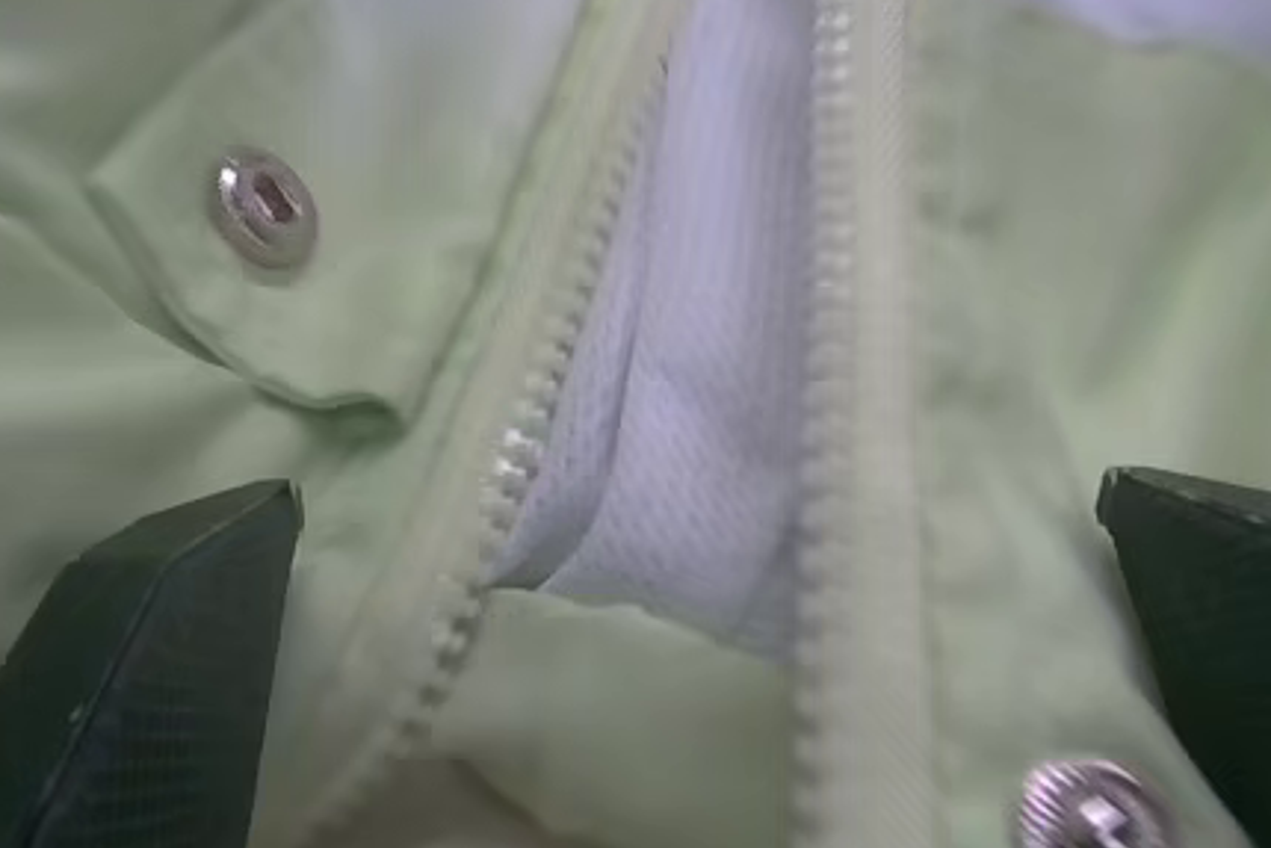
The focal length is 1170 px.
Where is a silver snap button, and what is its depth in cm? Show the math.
Location: (1095, 840)
Edge pixels: (1015, 842), (1174, 842)
Span in pixels = 1174 − 1015 = 159 px
Real span ≈ 1.1 cm
Depth = focal length × real span / span in pixels = 1170 × 1.1 / 159 = 8.1 cm
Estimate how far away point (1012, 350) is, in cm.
10.3
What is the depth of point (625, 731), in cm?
9.3
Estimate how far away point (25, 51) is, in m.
0.102
